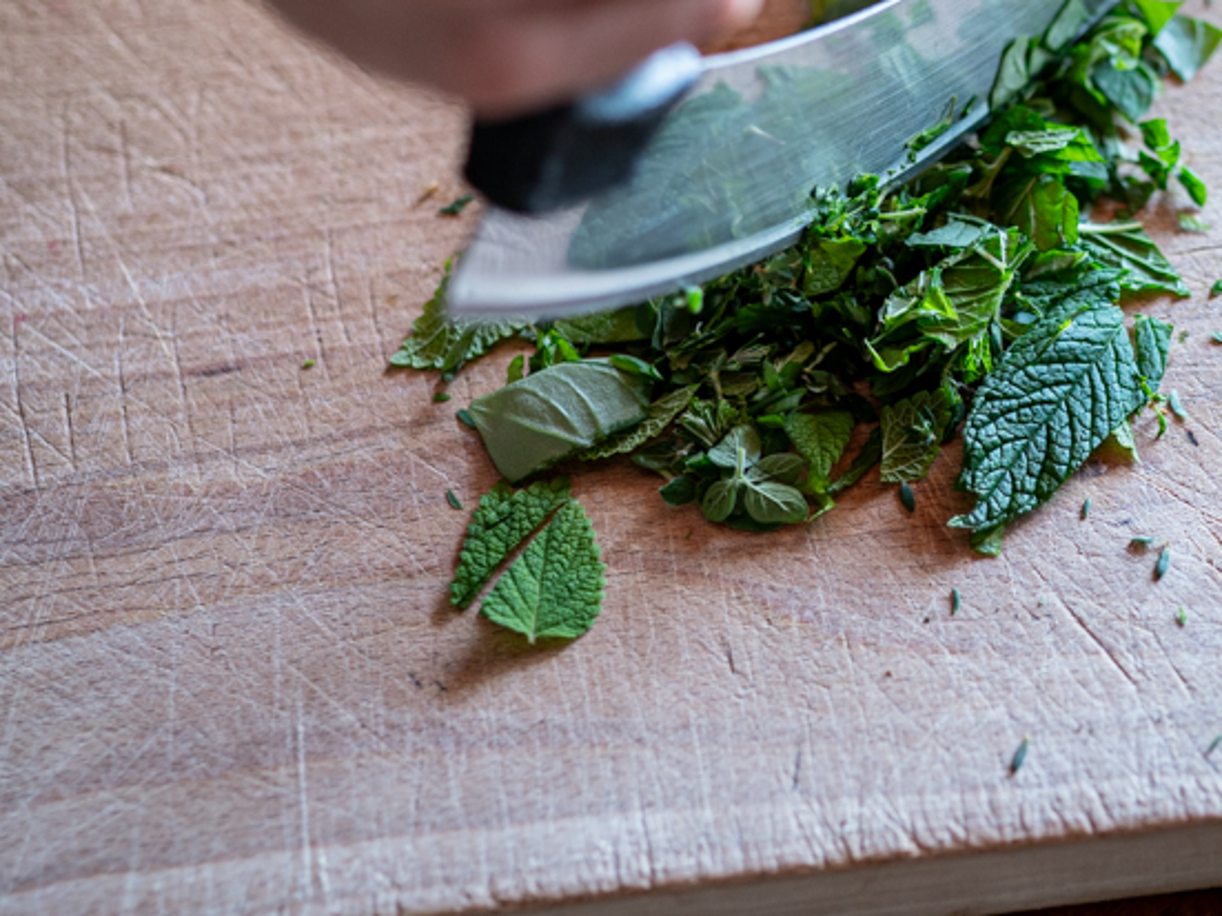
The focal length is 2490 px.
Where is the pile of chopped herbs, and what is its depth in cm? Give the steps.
Position in the image: (859, 336)
Edge pixels: (460, 560), (1187, 167)
Apparent span = √((1187 − 460)² + (560 − 167)²) = 826 px
Real span ≈ 16.2 cm
Distance = focal length × real span / apparent span = 2490 × 16.2 / 826 = 48.8 cm
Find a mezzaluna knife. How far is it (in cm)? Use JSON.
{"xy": [937, 36], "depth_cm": 49.7}
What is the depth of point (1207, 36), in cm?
53.4
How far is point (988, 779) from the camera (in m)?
0.44
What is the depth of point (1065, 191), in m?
0.50
